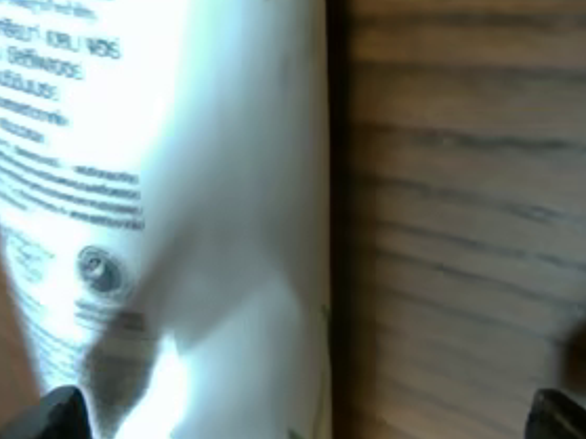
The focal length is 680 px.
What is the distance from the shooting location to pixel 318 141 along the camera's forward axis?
0.090 metres

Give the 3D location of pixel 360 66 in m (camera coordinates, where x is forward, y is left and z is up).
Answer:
(0.089, -0.009, 0.020)

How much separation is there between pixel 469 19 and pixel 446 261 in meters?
0.038

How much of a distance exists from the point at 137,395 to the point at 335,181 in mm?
43

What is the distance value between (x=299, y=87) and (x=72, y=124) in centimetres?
2.8

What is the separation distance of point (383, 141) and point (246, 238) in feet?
0.077

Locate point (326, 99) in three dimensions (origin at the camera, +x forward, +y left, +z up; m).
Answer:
(0.090, -0.005, 0.016)

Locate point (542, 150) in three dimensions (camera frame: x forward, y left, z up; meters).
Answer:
(0.081, -0.030, 0.008)

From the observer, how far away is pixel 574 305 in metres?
0.091

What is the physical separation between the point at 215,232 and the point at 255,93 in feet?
0.061

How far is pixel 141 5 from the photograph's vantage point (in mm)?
71

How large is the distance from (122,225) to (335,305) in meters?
0.049

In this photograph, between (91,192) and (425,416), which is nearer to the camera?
(91,192)

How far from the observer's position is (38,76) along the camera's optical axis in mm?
80

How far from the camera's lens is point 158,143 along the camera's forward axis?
0.079 m

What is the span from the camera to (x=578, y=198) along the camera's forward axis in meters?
0.081

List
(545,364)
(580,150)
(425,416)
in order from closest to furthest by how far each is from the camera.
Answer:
(580,150), (545,364), (425,416)

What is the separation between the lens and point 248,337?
0.096 m

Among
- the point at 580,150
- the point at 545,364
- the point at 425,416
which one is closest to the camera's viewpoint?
the point at 580,150

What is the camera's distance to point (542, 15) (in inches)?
2.80

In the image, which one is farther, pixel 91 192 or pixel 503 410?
pixel 503 410

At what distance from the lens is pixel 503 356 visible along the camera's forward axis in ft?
0.343

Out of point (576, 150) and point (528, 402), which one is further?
point (528, 402)
